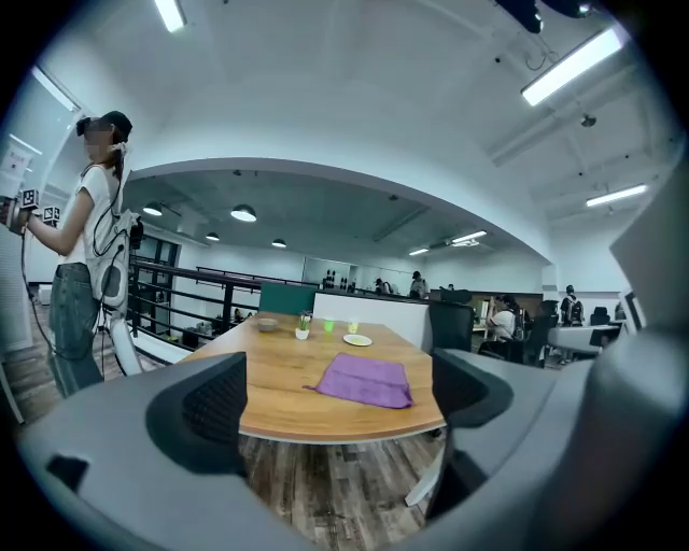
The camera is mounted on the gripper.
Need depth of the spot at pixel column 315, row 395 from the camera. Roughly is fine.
0.4 m.

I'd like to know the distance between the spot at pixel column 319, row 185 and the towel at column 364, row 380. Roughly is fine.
3.9 m.

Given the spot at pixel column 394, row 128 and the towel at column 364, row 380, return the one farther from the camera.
The spot at pixel column 394, row 128.

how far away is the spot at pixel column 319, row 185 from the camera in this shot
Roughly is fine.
3.5 m.

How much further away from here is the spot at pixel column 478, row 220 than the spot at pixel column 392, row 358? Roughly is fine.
1.1 m.

